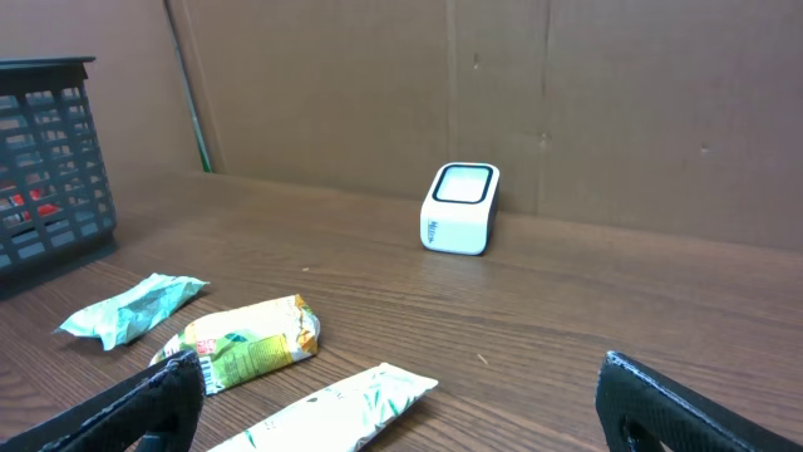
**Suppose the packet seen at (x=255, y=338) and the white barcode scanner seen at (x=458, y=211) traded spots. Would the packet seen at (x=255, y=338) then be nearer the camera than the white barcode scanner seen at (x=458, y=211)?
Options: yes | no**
no

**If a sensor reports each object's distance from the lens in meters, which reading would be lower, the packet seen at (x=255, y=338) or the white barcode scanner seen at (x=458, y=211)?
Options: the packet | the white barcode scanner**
the packet

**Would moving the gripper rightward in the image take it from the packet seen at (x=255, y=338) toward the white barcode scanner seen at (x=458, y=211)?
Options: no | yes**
yes

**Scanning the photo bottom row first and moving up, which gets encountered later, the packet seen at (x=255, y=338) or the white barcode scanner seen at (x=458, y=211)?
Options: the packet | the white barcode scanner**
the white barcode scanner

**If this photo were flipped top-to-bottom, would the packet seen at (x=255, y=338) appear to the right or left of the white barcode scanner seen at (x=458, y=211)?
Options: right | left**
left

